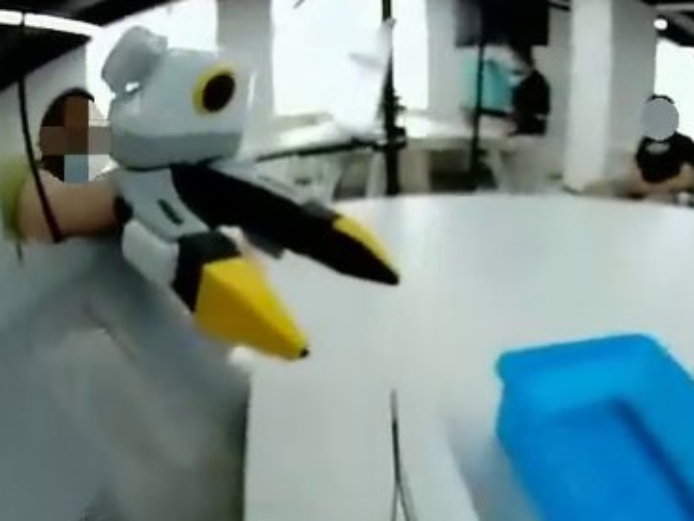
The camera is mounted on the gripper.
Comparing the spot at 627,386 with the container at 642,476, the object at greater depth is the spot at 627,386.
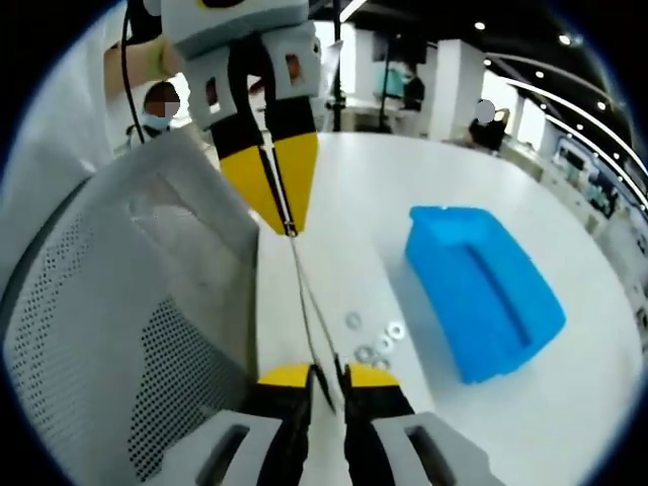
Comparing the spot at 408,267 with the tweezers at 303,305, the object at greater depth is the spot at 408,267.
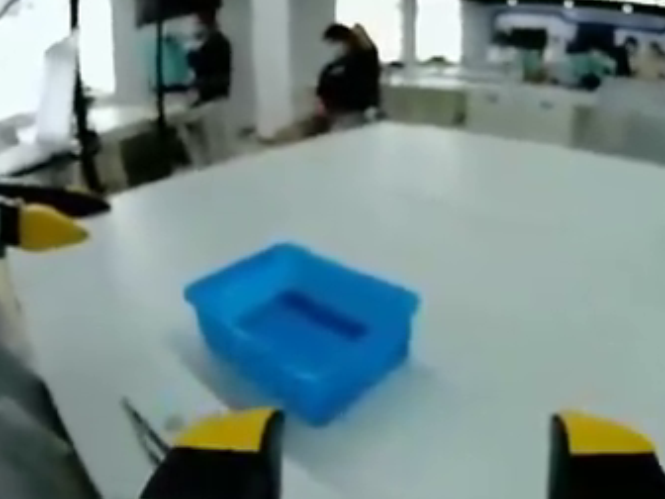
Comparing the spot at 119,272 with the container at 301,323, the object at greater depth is the spot at 119,272.
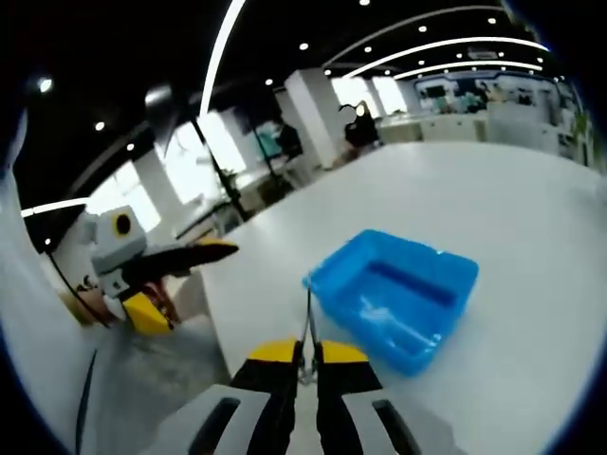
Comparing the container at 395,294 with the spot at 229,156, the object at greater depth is the spot at 229,156.
